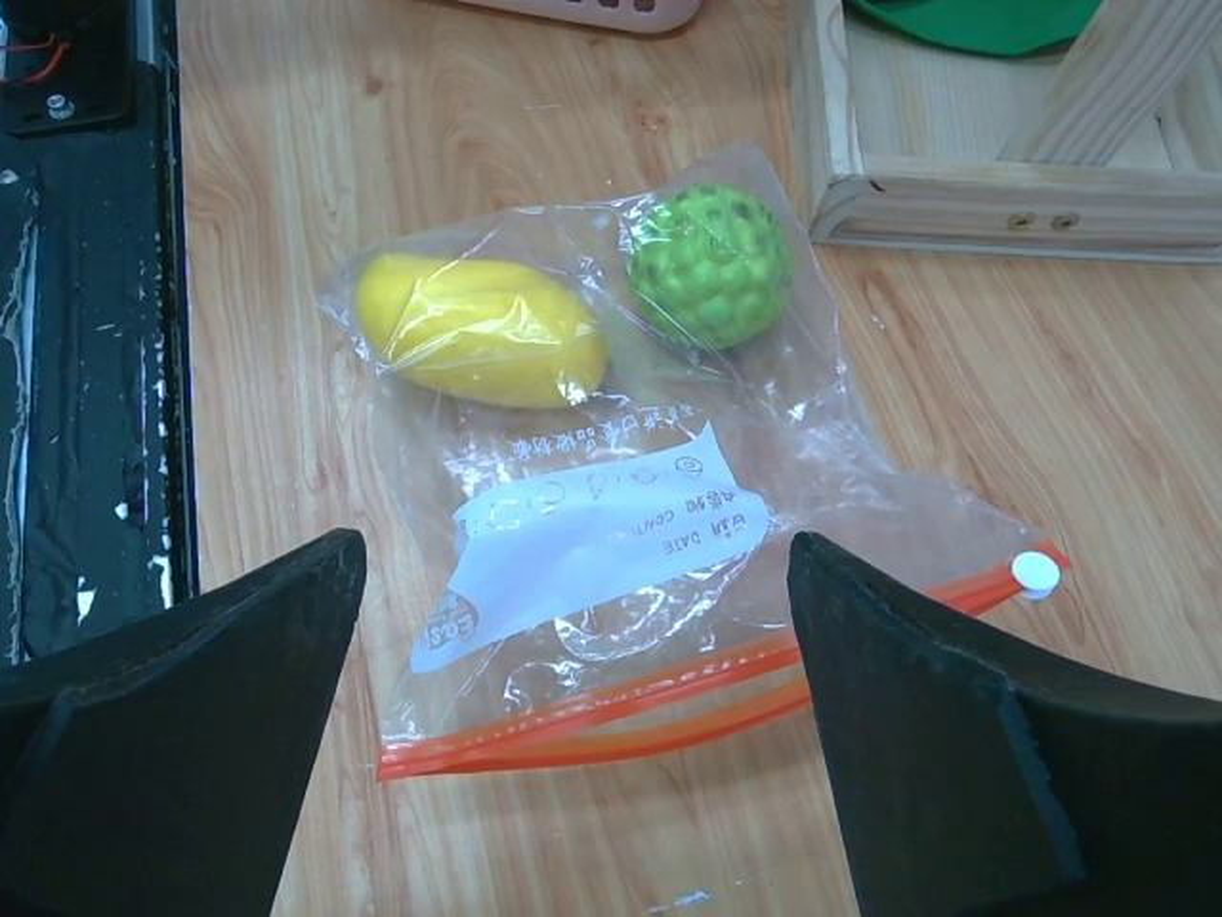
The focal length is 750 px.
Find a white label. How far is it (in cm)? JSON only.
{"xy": [575, 537], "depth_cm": 24.8}
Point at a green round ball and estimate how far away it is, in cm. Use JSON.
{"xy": [711, 264], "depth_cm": 31.8}
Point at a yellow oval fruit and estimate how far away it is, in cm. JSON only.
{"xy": [480, 331], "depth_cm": 30.9}
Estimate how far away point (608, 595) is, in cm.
24.9
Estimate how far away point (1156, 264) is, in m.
0.413
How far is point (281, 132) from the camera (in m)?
0.436
